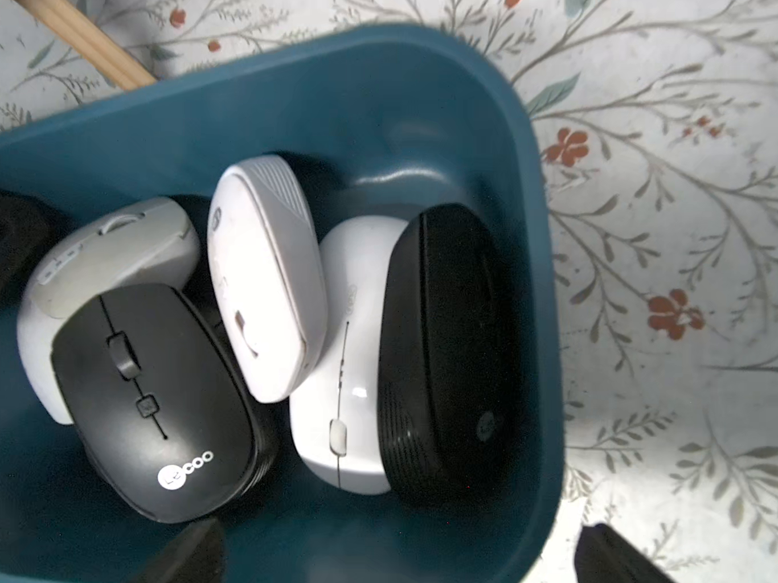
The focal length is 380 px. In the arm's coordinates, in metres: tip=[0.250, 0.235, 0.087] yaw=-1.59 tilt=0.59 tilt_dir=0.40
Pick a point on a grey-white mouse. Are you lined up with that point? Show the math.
Grey-white mouse: at (110, 255)
Going straight down, the gripper lands at: (429, 499)
Error right in the picture: about -0.135 m
Error up in the picture: about 0.080 m
Picture right, in the arm's axes = (cos(yaw), sin(yaw)) = (cos(-1.59), sin(-1.59)) = (-0.019, -1.000)
Picture up, in the arm's axes = (-sin(yaw), cos(yaw)) = (1.000, -0.019)
Move = error right * picture right + error up * picture up = -0.135 * (-0.019, -1.000) + 0.080 * (1.000, -0.019) = (0.083, 0.133) m
Goal = tip + move = (0.250, 0.235) + (0.083, 0.133) = (0.333, 0.368) m
Distance to move = sqrt(0.083^2 + 0.133^2) = 0.157 m
Lined up (within 0.02 m)? 0.157 >= 0.02, so no
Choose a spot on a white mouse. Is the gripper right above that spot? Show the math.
White mouse: at (347, 374)
Going straight down, the gripper lands at: (429, 499)
Error right in the picture: about -0.035 m
Error up in the picture: about 0.036 m
Picture right, in the arm's axes = (cos(yaw), sin(yaw)) = (cos(-1.59), sin(-1.59)) = (-0.019, -1.000)
Picture up, in the arm's axes = (-sin(yaw), cos(yaw)) = (1.000, -0.019)
Move = error right * picture right + error up * picture up = -0.035 * (-0.019, -1.000) + 0.036 * (1.000, -0.019) = (0.037, 0.034) m
Goal = tip + move = (0.250, 0.235) + (0.037, 0.034) = (0.287, 0.269) m
Distance to move = sqrt(0.037^2 + 0.034^2) = 0.050 m
Lined up (within 0.02 m)? 0.050 >= 0.02, so no
